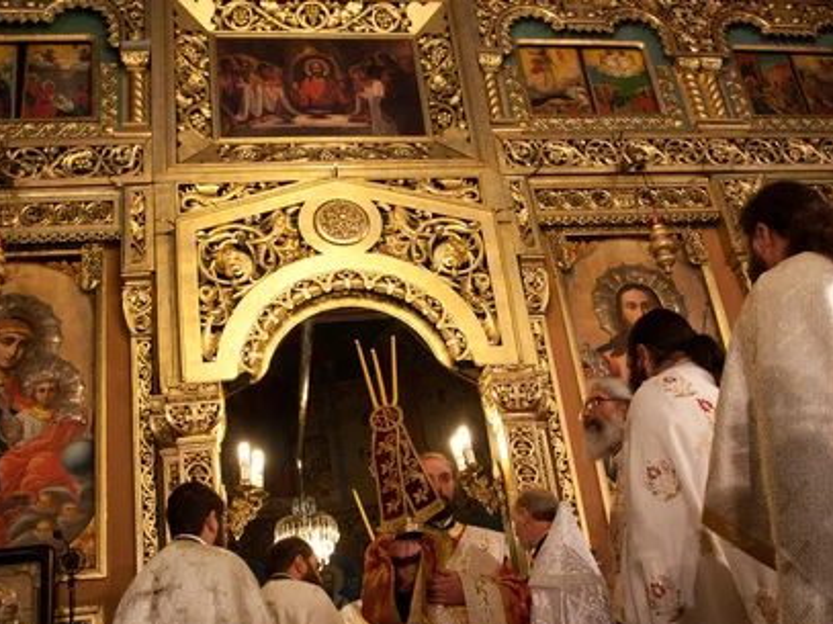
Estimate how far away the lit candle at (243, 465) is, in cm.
590.4
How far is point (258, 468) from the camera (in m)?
5.97
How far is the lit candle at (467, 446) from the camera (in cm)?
588.3
